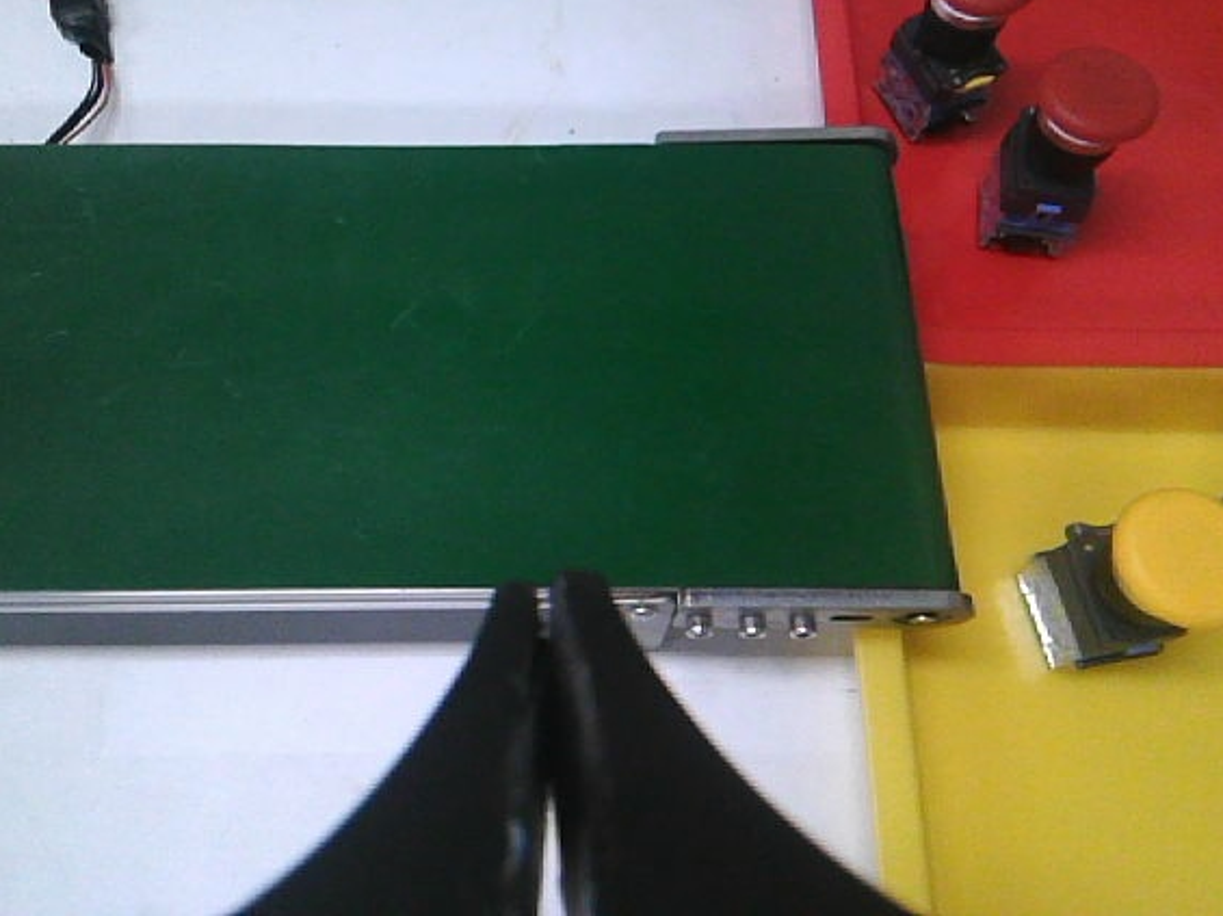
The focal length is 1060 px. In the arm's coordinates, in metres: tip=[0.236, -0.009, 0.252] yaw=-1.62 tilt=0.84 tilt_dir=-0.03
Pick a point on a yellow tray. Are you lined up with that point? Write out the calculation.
Yellow tray: at (1070, 787)
Spot straight below the gripper: (592, 838)
Gap right in the picture ≈ 0.147 m
Gap up in the picture ≈ 0.012 m
Picture right, in the arm's axes = (cos(yaw), sin(yaw)) = (cos(-1.62), sin(-1.62)) = (-0.049, -0.999)
Picture up, in the arm's axes = (-sin(yaw), cos(yaw)) = (0.999, -0.049)
Move = gap right · picture right + gap up · picture up = 0.147 · (-0.049, -0.999) + 0.012 · (0.999, -0.049) = (0.005, -0.147) m
Target = tip + move = (0.236, -0.009) + (0.005, -0.147) = (0.241, -0.156) m
Length of the move = √(0.005² + (-0.147)²) = 0.147 m
Lined up (within 0.02 m)? 0.147 ≥ 0.02, so no
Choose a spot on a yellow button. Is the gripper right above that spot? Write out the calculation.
Yellow button: at (1146, 570)
Spot straight below the gripper: (592, 838)
Gap right in the picture ≈ 0.148 m
Gap up in the picture ≈ 0.056 m
Picture right, in the arm's axes = (cos(yaw), sin(yaw)) = (cos(-1.62), sin(-1.62)) = (-0.049, -0.999)
Picture up, in the arm's axes = (-sin(yaw), cos(yaw)) = (0.999, -0.049)
Move = gap right · picture right + gap up · picture up = 0.148 · (-0.049, -0.999) + 0.056 · (0.999, -0.049) = (0.049, -0.151) m
Target = tip + move = (0.236, -0.009) + (0.049, -0.151) = (0.285, -0.160) m
Length of the move = √(0.049² + (-0.151)²) = 0.159 m
Lined up (within 0.02 m)? 0.159 ≥ 0.02, so no
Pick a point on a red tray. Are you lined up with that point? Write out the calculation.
Red tray: at (1135, 245)
Spot straight below the gripper: (592, 838)
Gap right in the picture ≈ 0.215 m
Gap up in the picture ≈ 0.204 m
Picture right, in the arm's axes = (cos(yaw), sin(yaw)) = (cos(-1.62), sin(-1.62)) = (-0.049, -0.999)
Picture up, in the arm's axes = (-sin(yaw), cos(yaw)) = (0.999, -0.049)
Move = gap right · picture right + gap up · picture up = 0.215 · (-0.049, -0.999) + 0.204 · (0.999, -0.049) = (0.193, -0.225) m
Target = tip + move = (0.236, -0.009) + (0.193, -0.225) = (0.429, -0.234) m
Length of the move = √(0.193² + (-0.225)²) = 0.296 m
Lined up (within 0.02 m)? 0.296 ≥ 0.02, so no
